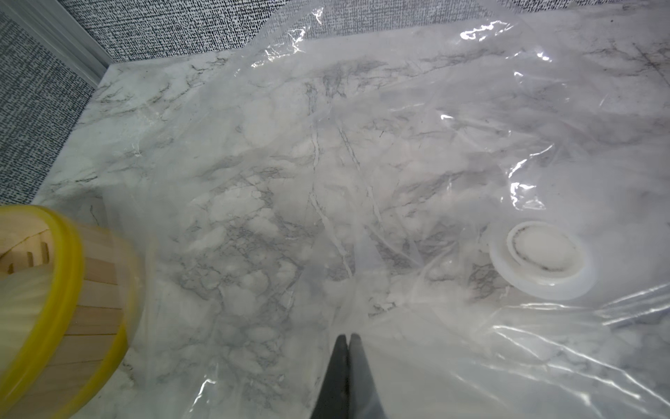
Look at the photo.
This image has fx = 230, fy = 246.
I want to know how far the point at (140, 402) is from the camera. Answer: ~18.3 centimetres
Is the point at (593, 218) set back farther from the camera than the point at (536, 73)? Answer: no
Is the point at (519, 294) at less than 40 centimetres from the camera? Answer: yes
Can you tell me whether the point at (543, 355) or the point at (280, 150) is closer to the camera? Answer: the point at (543, 355)
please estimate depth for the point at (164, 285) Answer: ~22.0 centimetres
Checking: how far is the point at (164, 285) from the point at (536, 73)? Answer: ~44.1 centimetres
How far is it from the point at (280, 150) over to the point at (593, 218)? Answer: ~29.3 centimetres
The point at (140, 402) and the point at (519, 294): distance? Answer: ~30.5 centimetres
